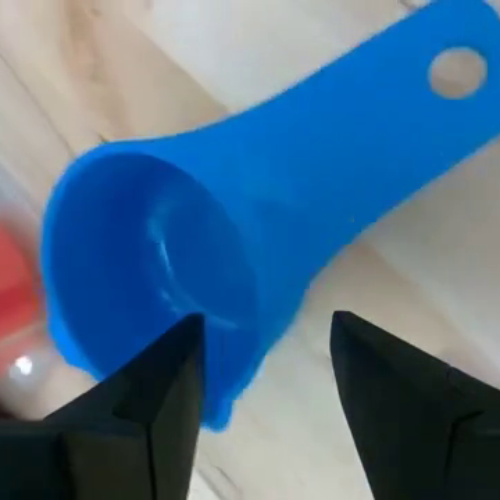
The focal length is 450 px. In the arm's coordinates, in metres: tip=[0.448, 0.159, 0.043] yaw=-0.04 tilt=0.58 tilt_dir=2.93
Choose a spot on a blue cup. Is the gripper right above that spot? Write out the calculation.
Blue cup: pixel (192, 250)
Where the gripper would land: (331, 284)
Error right in the picture ≈ -0.050 m
Error up in the picture ≈ 0.006 m
Picture right, in the arm's axes = (cos(yaw), sin(yaw)) = (cos(-0.04), sin(-0.04)) = (0.999, -0.040)
Picture up, in the arm's axes = (-sin(yaw), cos(yaw)) = (0.040, 0.999)
Move = error right × picture right + error up × picture up = -0.050 × (0.999, -0.040) + 0.006 × (0.040, 0.999) = (-0.050, 0.008) m
New position = tip + move = (0.448, 0.159) + (-0.050, 0.008) = (0.398, 0.167) m
Distance to move = √((-0.050)² + 0.008²) = 0.051 m
Lined up (within 0.02 m)? 0.051 ≥ 0.02, so no
